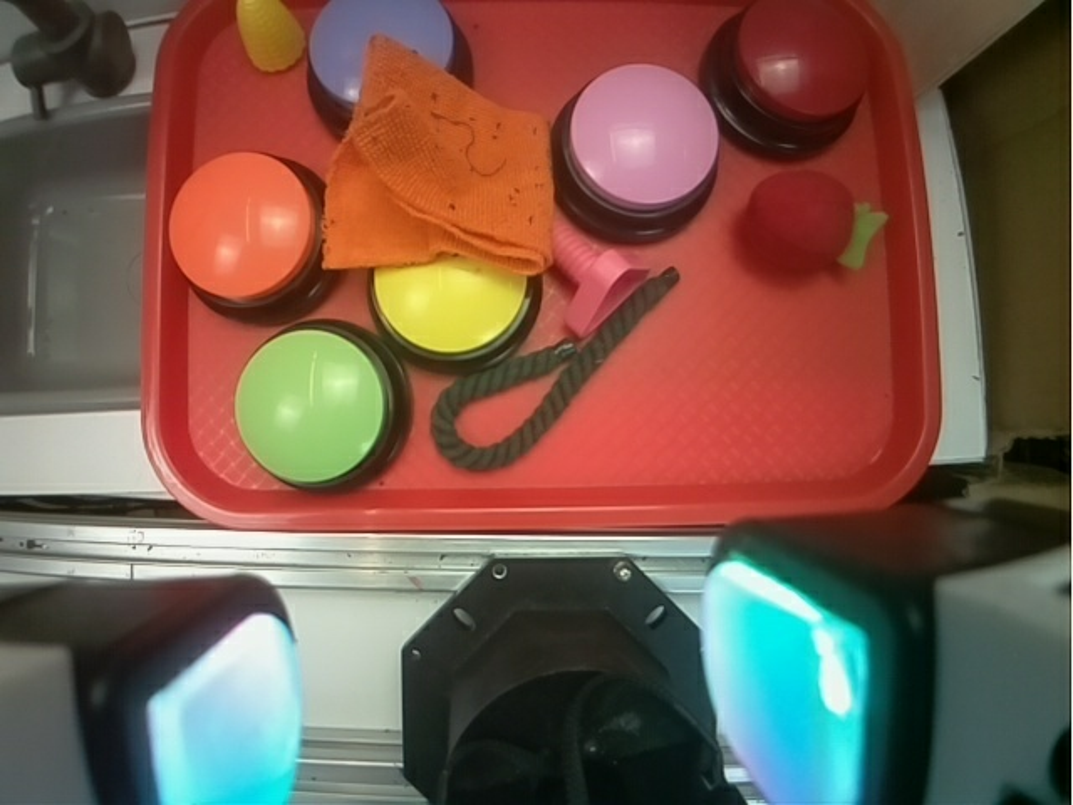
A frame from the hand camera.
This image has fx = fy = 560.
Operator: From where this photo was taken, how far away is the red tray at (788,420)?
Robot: The camera is 28.7 centimeters from the red tray at (788,420).
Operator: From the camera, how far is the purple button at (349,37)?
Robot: About 25.6 centimeters from the camera.
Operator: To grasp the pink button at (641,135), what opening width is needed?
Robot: About 7.3 centimeters, judging by the image.
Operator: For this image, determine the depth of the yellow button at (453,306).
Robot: The yellow button at (453,306) sits about 24.9 centimeters away.
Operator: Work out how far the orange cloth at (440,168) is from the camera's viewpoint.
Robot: The orange cloth at (440,168) sits about 22.1 centimeters away.
